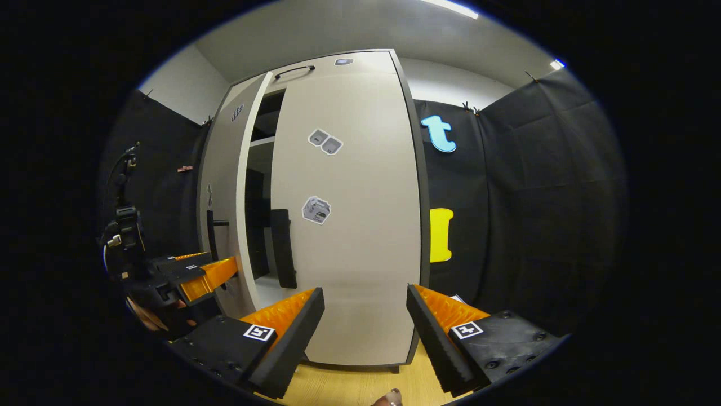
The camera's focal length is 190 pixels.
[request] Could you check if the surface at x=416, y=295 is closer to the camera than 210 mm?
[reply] Yes.
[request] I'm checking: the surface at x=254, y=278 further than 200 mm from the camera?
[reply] Yes.
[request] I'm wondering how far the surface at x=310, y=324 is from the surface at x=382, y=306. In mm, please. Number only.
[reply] 196
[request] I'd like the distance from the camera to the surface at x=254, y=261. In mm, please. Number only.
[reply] 519
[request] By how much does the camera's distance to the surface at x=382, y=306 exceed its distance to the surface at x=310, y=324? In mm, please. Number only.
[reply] 158
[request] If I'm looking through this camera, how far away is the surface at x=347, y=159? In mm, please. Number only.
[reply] 265
